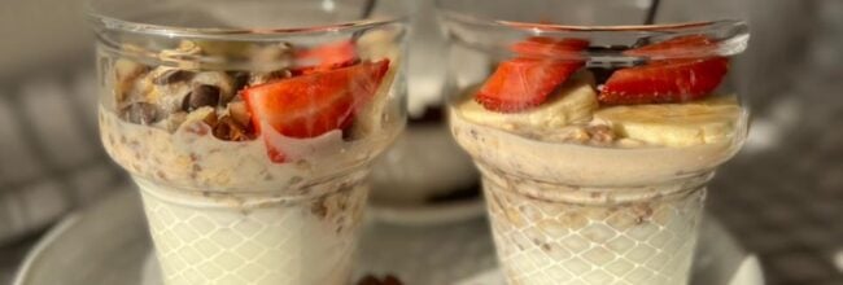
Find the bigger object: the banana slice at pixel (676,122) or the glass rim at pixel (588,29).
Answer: The glass rim
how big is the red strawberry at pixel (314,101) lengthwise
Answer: Around 3.8 cm
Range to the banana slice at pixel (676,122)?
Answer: Around 37.4 cm
